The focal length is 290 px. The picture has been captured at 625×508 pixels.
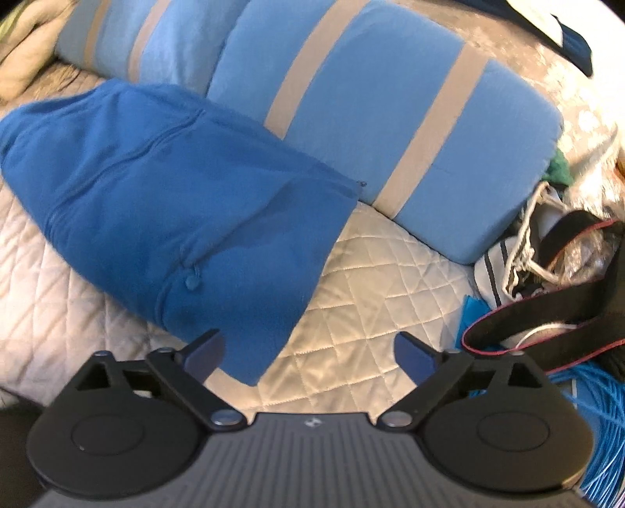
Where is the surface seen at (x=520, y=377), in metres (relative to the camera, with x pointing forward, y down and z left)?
(0.070, 0.036, -0.067)

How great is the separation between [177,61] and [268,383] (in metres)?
0.57

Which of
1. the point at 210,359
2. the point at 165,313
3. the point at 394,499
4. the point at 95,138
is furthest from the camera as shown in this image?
the point at 95,138

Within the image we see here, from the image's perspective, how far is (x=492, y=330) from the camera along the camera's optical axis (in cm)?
29.4

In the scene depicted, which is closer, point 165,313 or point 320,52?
point 165,313

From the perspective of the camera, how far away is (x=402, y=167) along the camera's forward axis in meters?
0.39

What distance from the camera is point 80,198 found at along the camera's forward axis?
23.3cm

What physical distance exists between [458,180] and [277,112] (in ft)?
1.00

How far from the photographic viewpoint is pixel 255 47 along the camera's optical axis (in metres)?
0.37

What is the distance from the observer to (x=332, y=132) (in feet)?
1.33

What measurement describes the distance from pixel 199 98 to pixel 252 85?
9.2 cm

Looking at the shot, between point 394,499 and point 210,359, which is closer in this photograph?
point 394,499

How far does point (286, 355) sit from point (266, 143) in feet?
0.87

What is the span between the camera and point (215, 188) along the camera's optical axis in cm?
28.9

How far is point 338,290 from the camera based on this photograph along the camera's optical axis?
0.34m

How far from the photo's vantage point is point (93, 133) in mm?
289

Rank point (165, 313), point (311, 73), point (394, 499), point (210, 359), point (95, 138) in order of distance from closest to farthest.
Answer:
point (394, 499) → point (210, 359) → point (165, 313) → point (95, 138) → point (311, 73)

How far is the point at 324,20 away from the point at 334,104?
0.15 meters

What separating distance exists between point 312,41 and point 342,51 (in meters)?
0.06

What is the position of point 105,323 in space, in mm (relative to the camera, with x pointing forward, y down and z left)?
(222, 56, 201)

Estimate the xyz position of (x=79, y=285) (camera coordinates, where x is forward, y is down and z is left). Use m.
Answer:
(0.229, 0.021, 0.245)

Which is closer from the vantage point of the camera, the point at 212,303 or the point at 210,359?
the point at 210,359

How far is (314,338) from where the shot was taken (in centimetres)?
29.6
